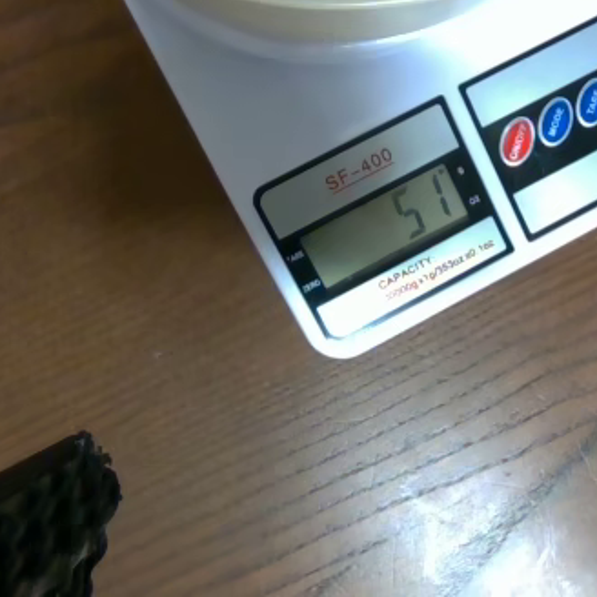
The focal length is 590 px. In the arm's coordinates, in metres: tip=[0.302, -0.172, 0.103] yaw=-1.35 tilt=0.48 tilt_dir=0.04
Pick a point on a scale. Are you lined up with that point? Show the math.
Scale: pixel (594, 172)
Spot straight below the gripper: (345, 372)
Offset right in the picture ≈ 0.079 m
Offset up in the picture ≈ 0.068 m
Picture right, in the arm's axes = (cos(yaw), sin(yaw)) = (cos(-1.35), sin(-1.35)) = (0.219, -0.976)
Picture up, in the arm's axes = (-sin(yaw), cos(yaw)) = (0.976, 0.219)
Move = offset right × picture right + offset up × picture up = 0.079 × (0.219, -0.976) + 0.068 × (0.976, 0.219) = (0.084, -0.062) m
Goal = tip + move = (0.302, -0.172) + (0.084, -0.062) = (0.386, -0.234) m
Length of the move = √(0.084² + (-0.062)²) = 0.104 m
Lined up (within 0.02 m)? 0.104 ≥ 0.02, so no
